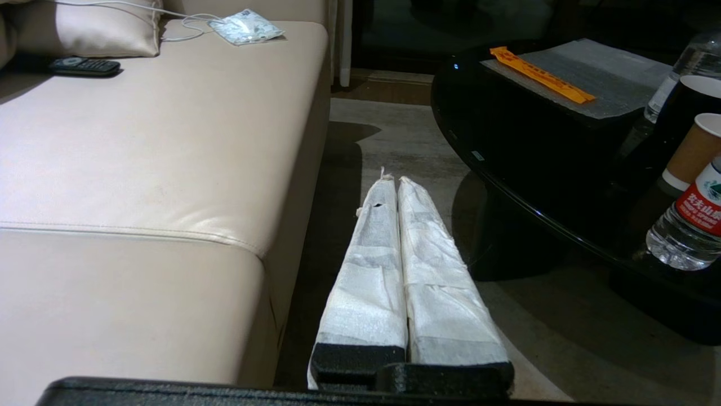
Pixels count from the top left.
- Which one is closer to the lens, point <541, 314> or point <439, 168>, in this image?
- point <541, 314>
- please estimate depth for point <508, 79>
A rough figure will do.
- It's about 809 mm away.
- Is it point <159, 292> or point <478, 55> that's closer to the camera?
- That would be point <159, 292>.
- Estimate depth: point <258, 172>. A rough figure will do.
- Point <258, 172> sits about 514 mm away.
- What's the distance from my viewpoint to point <533, 284>? A rough figure will do.
- Somewhere near 939 mm.
- How far would I have to move to get from point <258, 172> to point <508, 79> in a straight line? A rough figure will do.
- Somewhere around 611 mm.
